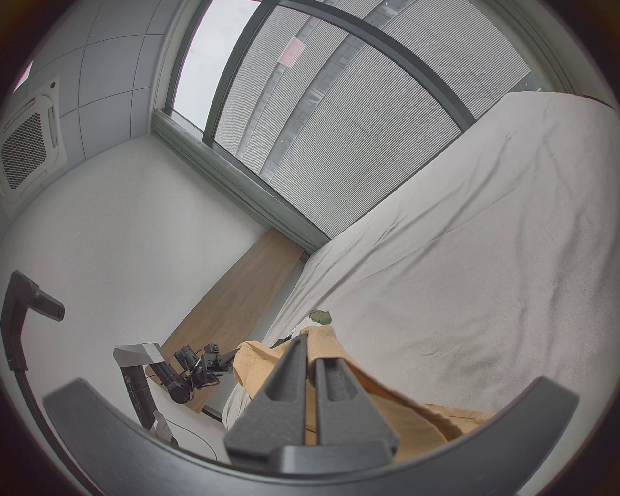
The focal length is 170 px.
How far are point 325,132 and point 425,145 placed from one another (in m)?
0.68

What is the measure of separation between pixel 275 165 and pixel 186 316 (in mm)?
1328

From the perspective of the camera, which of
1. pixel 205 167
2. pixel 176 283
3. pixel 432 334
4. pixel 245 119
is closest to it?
pixel 432 334

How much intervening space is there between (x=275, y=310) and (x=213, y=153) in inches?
58.43

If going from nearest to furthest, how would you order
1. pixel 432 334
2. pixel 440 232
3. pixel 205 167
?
pixel 432 334
pixel 440 232
pixel 205 167

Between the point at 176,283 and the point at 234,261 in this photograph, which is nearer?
the point at 176,283

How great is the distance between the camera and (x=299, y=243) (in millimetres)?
1577

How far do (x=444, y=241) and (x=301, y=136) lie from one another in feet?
3.87

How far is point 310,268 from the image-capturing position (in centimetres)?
131.0

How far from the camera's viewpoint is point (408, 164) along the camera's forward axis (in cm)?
94.1

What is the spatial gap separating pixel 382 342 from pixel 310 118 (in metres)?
1.33

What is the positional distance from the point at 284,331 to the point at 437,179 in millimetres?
1057

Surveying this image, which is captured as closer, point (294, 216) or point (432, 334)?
point (432, 334)

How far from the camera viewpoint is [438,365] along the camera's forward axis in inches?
7.91

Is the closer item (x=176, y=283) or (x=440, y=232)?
(x=440, y=232)

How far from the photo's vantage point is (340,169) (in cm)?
115.7

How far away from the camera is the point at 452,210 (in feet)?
1.33

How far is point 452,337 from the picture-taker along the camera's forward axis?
0.700 feet

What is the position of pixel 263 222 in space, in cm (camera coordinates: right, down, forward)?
(-45.0, -25.3, 160.0)

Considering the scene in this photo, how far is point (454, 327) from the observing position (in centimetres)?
22.2

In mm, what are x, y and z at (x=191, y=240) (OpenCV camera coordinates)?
(-936, -64, 1161)

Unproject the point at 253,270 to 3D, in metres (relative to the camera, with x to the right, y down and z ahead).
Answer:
(-0.429, 0.170, 1.259)

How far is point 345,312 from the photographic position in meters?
0.55
